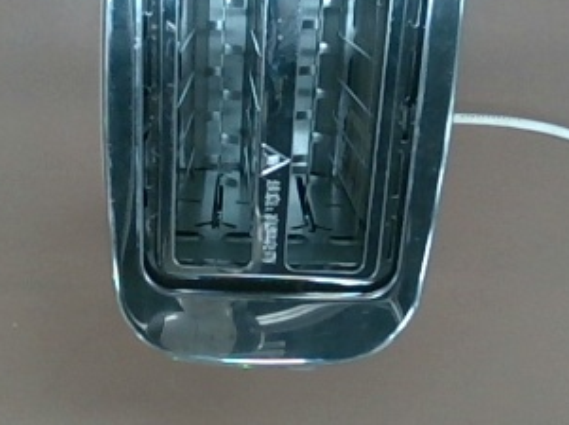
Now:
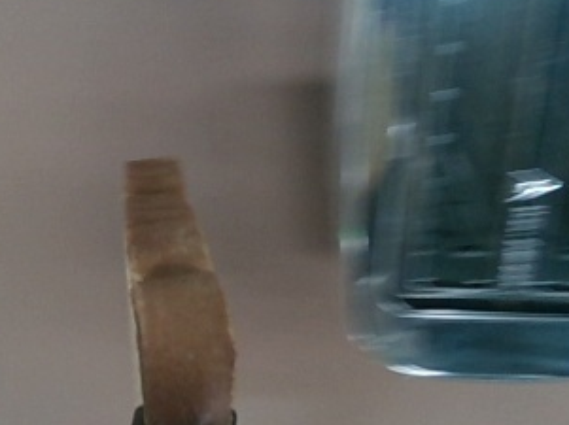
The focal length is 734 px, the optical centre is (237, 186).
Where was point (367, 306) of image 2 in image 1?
[135, 283]
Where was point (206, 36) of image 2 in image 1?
[28, 53]
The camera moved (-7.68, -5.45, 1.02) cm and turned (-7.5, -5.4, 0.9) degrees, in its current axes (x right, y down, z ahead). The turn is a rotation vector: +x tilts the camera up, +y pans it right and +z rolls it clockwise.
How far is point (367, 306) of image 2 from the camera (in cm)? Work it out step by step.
In image 1: (135, 283)
Lens distortion: small
Without the rotation = (135, 283) rotated by (7.5, 5.4, -0.9) degrees = (206, 187)
Disparity in x = 206 - 367 = -161 px
Pixels from centre = 206 - 237 = -31 px
Depth = (focal length * move right - pixels from centre * move ahead) / disparity = (734 * (-7.68) - (-31) * 1.02) / (-161) = (-5637.12 - (-31.62)) / (-161) = -5605.5 / (-161) = 34.8 cm
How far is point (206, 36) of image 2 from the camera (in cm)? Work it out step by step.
In image 1: (28, 53)
Lens distortion: small
Without the rotation = (28, 53) rotated by (7.5, 5.4, -0.9) degrees = (93, -42)
Disparity in x = 93 - 206 = -113 px
Pixels from centre = 93 - 237 = -144 px
Depth = (focal length * move right - pixels from centre * move ahead) / disparity = (734 * (-7.68) - (-144) * 1.02) / (-113) = (-5637.12 - (-146.88)) / (-113) = -5490.24 / (-113) = 48.6 cm
